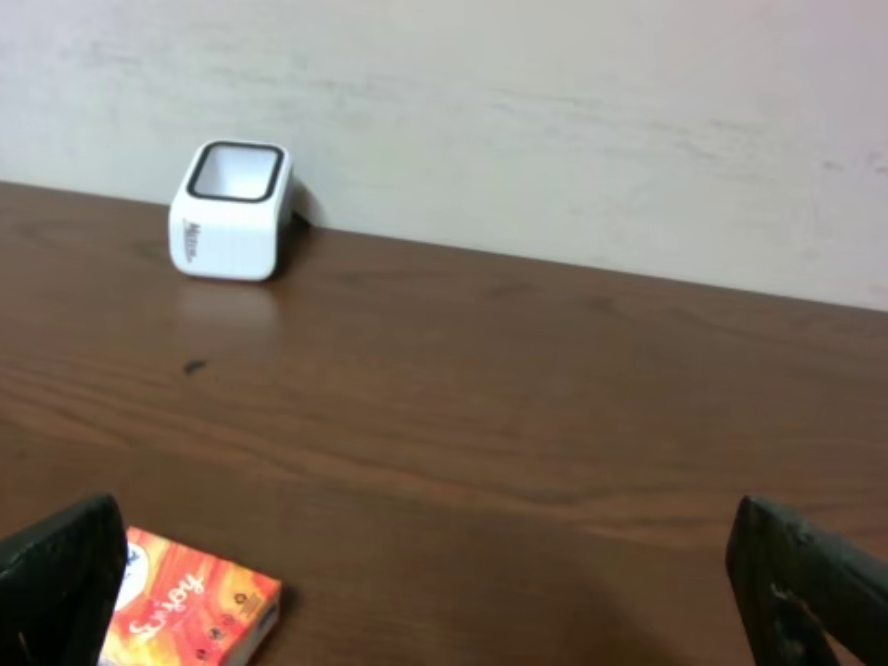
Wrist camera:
Q1. Quick one: in the hand's frame, is the red packet up or down from the tool line, and how far? Give it in centimeters. Round it. Just the number. Count up as positive.
A1. -11

Q2. Please estimate how far the red packet lies ahead of the gripper tips along its pointing axis. Give it in centimeters. Round it. Just the number.
A2. 9

Q3. Estimate the distance between the fingertips and the small white scanner. Give it in centimeters. Round it. Just the number.
A3. 44

